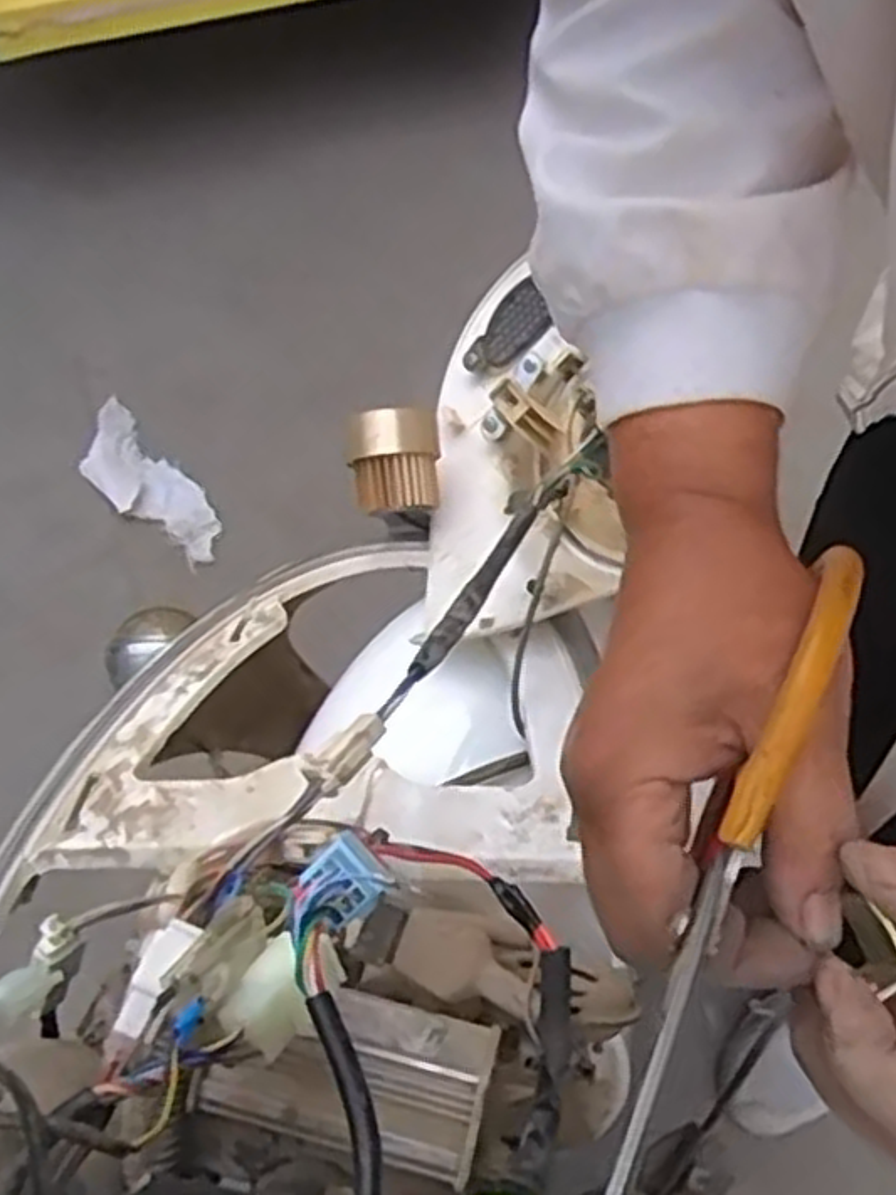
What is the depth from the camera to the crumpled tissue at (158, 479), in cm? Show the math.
Opposite edges: (95, 431), (213, 556)
Real size parallel to the image plane: about 21.3 cm
Size in the image = sqrt((213 - 95)^2 + (556 - 431)^2) = 172 px
Focal length: about 1050 px
Depth = focal length * real size / size in the image = 1050 * 21.3 / 172 = 130.0 cm
